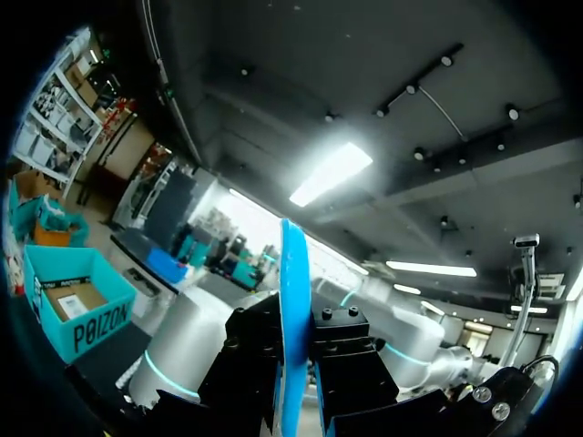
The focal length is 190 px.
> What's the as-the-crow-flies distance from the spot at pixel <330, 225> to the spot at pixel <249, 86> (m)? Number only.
3.658
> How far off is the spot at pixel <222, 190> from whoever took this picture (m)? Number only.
4.676
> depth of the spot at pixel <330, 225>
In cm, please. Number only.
482.7
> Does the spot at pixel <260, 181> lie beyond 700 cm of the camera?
nope
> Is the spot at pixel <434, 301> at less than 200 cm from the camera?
nope
